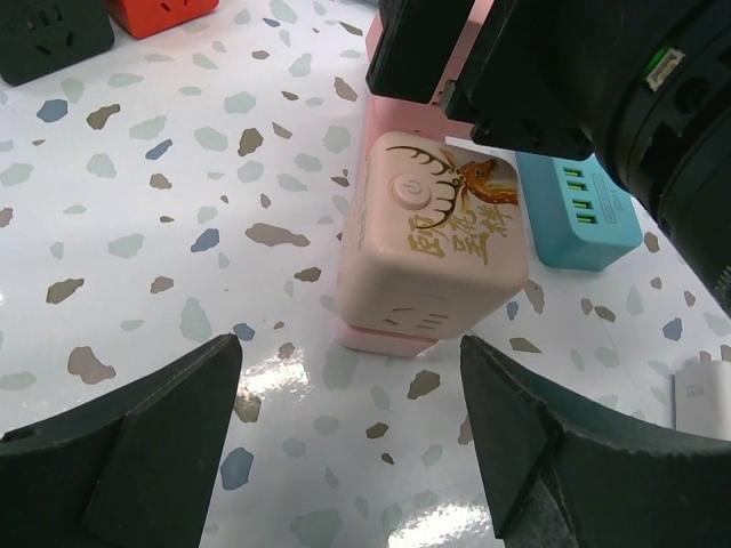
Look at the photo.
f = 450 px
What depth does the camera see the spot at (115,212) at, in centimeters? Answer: about 20.7 centimetres
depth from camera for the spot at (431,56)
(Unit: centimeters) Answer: about 13.9 centimetres
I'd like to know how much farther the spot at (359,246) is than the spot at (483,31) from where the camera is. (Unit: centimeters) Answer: about 2.7 centimetres
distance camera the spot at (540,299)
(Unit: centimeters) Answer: about 24.9 centimetres
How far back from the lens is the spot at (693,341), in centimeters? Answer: about 26.5 centimetres
